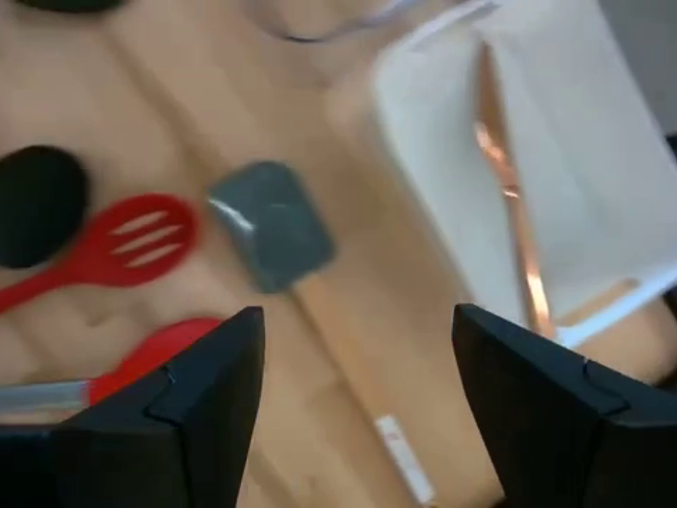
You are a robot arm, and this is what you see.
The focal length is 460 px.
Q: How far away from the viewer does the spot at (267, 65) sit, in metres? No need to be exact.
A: approximately 0.32 m
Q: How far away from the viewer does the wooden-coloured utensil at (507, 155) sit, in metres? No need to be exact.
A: approximately 0.30 m
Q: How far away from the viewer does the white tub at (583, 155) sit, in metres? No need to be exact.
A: approximately 0.33 m
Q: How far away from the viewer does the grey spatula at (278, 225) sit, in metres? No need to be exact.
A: approximately 0.31 m
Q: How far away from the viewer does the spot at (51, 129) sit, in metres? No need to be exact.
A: approximately 0.30 m
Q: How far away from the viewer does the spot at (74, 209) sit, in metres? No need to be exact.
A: approximately 0.29 m
